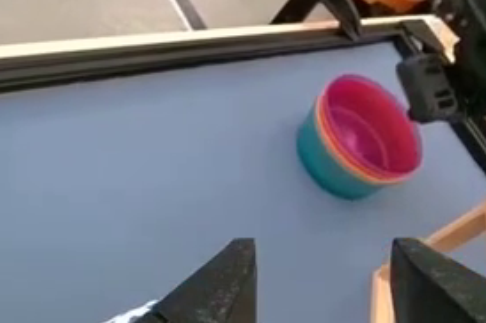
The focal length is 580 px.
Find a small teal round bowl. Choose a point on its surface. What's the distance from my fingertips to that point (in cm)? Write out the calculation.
Where the fingertips would meet: at (326, 266), depth: about 11.0 cm
Small teal round bowl: at (329, 174), depth: about 56.4 cm
Ahead = object depth - fingertip depth = 56.4 - 11.0 = 45.4 cm
Right of the fingertips: about 4.5 cm
Down from the fingertips: about -1.1 cm
Total distance = sqrt(ahead^2 + right^2 + down^2) = sqrt(45.4^2 + 4.5^2 + (-1.1)^2) = 45.6 cm
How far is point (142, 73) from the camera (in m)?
0.533
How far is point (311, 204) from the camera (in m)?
0.558
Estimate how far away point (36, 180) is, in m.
0.423
